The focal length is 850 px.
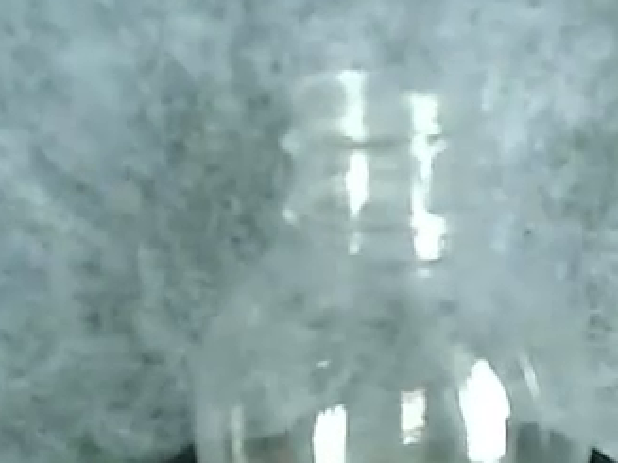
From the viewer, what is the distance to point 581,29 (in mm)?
90

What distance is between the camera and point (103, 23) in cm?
8.8

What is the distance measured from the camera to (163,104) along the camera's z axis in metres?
0.090

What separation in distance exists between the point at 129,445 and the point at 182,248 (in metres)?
0.025

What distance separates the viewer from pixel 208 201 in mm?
93

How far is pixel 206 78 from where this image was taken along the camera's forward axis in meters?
0.090

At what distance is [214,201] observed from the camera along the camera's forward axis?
9.3cm

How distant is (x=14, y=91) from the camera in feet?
0.295

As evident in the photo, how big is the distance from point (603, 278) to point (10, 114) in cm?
6.7

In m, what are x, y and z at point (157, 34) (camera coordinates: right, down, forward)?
(-0.015, -0.019, 0.089)

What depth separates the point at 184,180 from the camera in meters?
0.092

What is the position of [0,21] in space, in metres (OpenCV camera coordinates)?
(-0.030, -0.020, 0.088)

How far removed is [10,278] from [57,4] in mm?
29

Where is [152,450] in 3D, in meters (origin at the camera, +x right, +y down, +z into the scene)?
(-0.018, 0.026, 0.101)

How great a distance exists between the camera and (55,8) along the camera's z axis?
0.088 m
